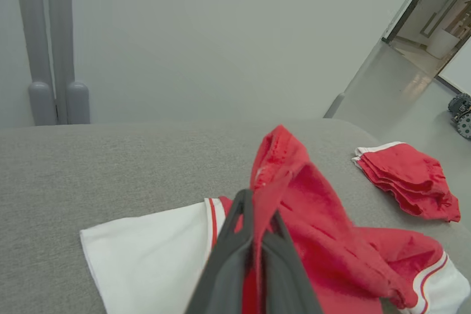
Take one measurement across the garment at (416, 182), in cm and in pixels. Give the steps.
Real span ≈ 18.3 cm
Edge pixels: (377, 147), (459, 220)
Span in the image = sqrt((459 - 377)^2 + (220 - 147)^2) = 110 px
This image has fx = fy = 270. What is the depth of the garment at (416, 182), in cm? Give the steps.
Depth = focal length * real span / span in the image = 270 * 18.3 / 110 = 44.9 cm
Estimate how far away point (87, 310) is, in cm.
19.1
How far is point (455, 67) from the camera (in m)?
3.02
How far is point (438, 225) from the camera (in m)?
0.46
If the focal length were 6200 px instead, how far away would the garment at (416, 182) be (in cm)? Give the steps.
Depth = focal length * real span / span in the image = 6200 * 18.3 / 110 = 1031.5 cm
